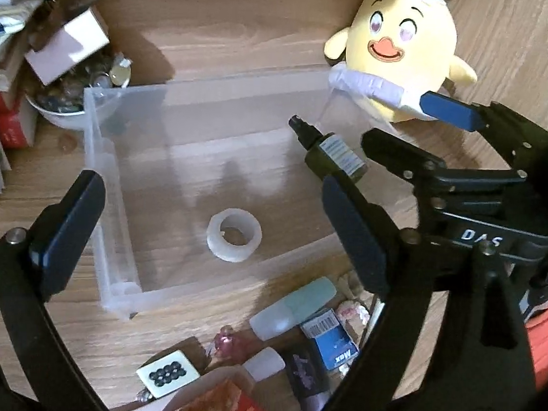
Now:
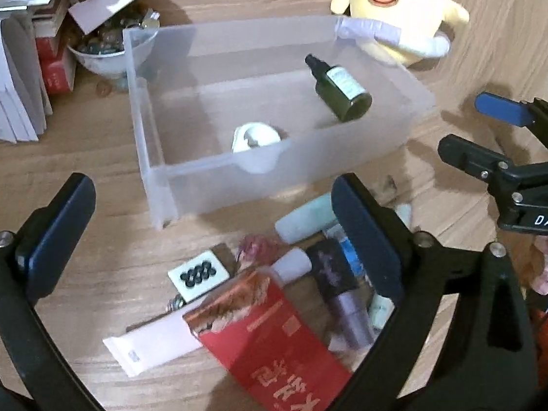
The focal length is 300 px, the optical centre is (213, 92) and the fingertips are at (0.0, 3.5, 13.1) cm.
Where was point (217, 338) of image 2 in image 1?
out of view
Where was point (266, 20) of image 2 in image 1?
[250, 78]
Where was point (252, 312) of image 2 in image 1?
out of view
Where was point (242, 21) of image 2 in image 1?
[225, 80]
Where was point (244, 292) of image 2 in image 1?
[214, 399]
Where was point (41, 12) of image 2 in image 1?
out of view
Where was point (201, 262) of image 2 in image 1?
[170, 362]
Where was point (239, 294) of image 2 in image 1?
[210, 400]
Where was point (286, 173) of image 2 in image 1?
[265, 262]
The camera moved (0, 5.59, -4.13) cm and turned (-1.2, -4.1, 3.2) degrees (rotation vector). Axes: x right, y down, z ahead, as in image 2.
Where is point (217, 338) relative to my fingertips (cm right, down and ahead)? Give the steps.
In image 1: out of view, so can't triangulate
Depth by eye ≈ 12.1 cm
Right of the camera ≈ 0.2 cm
Down from the camera ≈ 13.2 cm
Offset = (right, down, depth) - fingertips = (0.2, 13.2, 12.1) - (0.0, 3.5, 13.1) = (0.2, 9.7, -1.0) cm
Would closing now pinch that exact spot? no
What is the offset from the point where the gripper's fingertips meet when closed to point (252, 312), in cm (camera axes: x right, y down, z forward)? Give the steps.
In image 1: out of view, so can't triangulate
Depth by eye ≈ 13.2 cm
Right of the camera ≈ 2.1 cm
Down from the camera ≈ 12.1 cm
Offset = (right, down, depth) - fingertips = (2.1, 12.1, 13.2) - (0.0, 3.5, 13.1) = (2.1, 8.6, 0.1) cm
Would closing now pinch that exact spot? no
